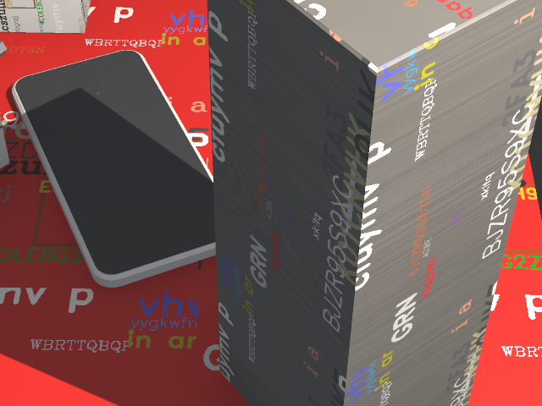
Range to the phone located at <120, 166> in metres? 0.567 metres
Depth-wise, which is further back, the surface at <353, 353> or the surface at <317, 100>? The surface at <353, 353>
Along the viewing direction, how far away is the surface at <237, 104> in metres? 0.371 metres
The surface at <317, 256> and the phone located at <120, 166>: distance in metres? 0.214 metres
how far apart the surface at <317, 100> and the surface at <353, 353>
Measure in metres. 0.099 metres
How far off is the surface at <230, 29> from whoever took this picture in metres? 0.352 metres
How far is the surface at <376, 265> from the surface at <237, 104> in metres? 0.066 metres
